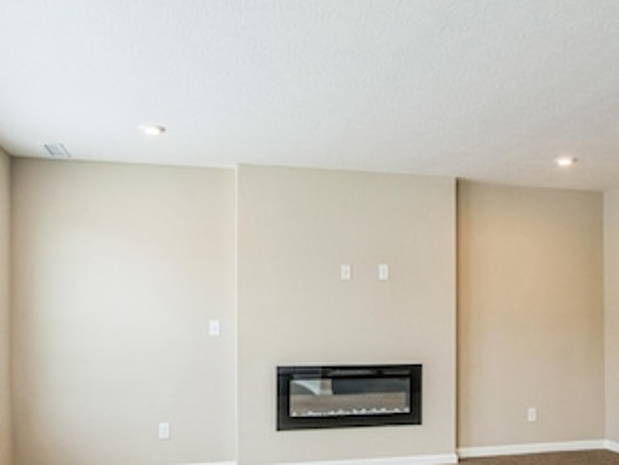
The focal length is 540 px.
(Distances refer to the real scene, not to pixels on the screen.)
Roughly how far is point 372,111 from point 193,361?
2513 mm

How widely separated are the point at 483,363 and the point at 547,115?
2.45 m

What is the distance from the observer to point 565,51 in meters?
2.61

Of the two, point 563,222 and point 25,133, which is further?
point 563,222

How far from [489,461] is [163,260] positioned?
3.35m

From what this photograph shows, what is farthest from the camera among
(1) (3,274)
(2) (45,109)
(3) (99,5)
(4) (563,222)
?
(4) (563,222)

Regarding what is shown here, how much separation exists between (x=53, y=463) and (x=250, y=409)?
5.27 feet

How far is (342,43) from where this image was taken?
8.56 feet

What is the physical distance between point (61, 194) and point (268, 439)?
259 centimetres

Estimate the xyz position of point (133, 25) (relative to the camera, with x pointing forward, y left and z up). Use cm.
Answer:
(251, 73, 85)

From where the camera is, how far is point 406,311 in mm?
4707

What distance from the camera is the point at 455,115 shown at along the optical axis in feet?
11.3

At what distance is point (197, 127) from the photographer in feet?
12.4

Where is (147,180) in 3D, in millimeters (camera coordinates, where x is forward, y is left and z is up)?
(4689, 1318, 394)

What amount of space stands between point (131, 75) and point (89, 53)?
260mm

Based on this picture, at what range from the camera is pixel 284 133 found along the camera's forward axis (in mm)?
3872

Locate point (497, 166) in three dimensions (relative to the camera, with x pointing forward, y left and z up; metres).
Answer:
(4.57, -1.58, 0.53)

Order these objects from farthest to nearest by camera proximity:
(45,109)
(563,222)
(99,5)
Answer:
(563,222) > (45,109) > (99,5)

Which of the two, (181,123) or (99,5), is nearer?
(99,5)

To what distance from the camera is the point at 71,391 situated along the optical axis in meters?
4.34

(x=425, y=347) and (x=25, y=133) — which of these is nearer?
(x=25, y=133)

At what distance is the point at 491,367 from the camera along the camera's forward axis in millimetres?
4913

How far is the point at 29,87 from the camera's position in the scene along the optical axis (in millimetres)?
3186
